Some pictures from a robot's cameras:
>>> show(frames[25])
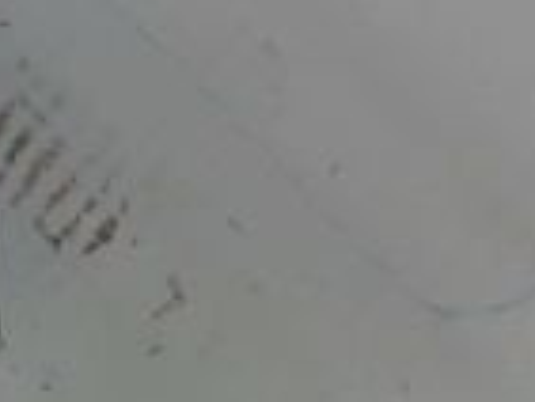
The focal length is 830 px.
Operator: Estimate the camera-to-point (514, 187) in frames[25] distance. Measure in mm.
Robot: About 323 mm.
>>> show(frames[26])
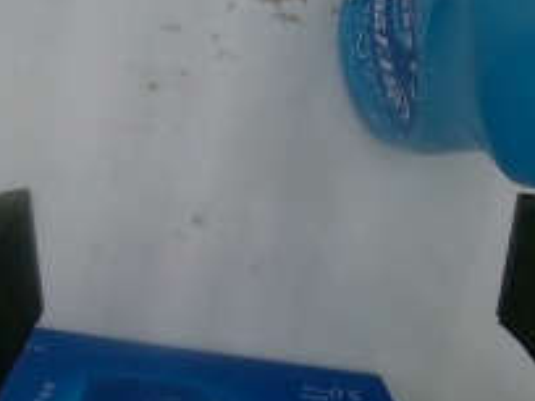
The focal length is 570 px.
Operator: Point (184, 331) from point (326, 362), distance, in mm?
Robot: About 83 mm.
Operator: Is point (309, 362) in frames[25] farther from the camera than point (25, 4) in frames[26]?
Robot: Yes.
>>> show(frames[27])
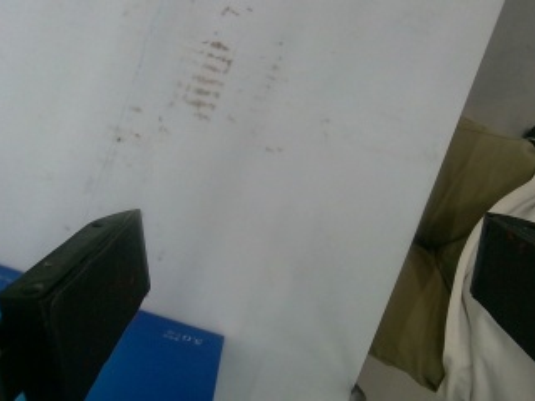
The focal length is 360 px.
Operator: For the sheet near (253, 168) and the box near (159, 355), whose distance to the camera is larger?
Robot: The sheet.
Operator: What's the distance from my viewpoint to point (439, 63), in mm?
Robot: About 347 mm.
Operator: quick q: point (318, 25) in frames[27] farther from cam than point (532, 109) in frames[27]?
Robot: No.
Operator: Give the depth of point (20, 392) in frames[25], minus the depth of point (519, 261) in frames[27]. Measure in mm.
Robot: 265 mm.
